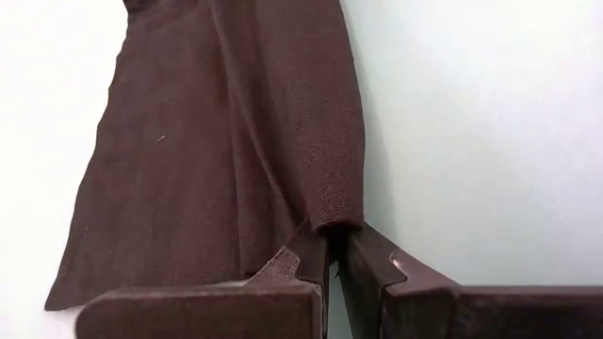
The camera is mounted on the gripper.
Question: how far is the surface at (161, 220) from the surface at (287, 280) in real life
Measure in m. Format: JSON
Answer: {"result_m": 0.11}

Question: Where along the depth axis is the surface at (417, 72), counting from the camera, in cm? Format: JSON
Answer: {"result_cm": 13}

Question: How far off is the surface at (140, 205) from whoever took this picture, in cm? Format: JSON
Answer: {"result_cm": 15}

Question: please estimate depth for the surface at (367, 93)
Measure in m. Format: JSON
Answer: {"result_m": 0.13}

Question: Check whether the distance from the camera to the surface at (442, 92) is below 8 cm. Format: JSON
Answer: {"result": false}

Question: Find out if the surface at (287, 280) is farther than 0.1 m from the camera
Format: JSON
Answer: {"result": false}

